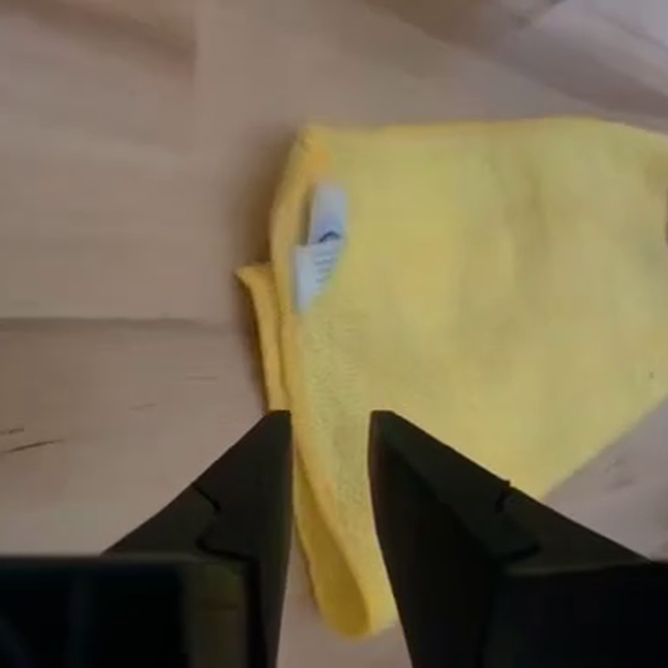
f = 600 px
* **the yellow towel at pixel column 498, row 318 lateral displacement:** right 8.4 cm
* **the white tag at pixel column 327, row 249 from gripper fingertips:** 9.8 cm
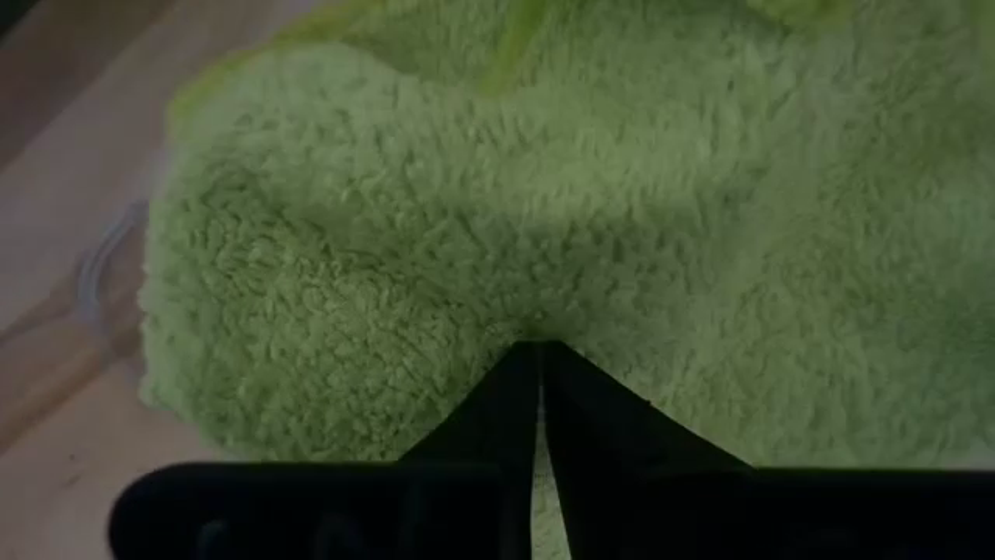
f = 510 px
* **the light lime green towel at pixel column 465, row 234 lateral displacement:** left 1.7 cm
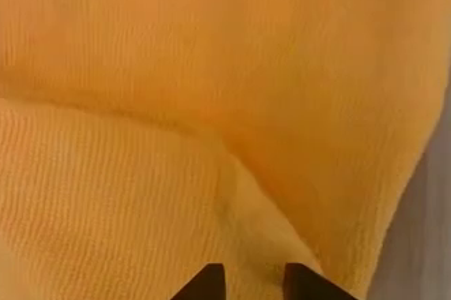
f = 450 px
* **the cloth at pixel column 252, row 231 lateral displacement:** left 0.1 cm
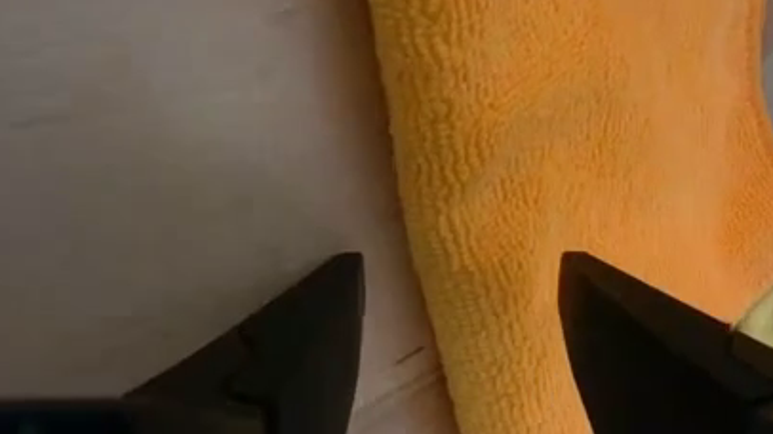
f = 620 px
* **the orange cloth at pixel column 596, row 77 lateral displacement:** right 3.3 cm
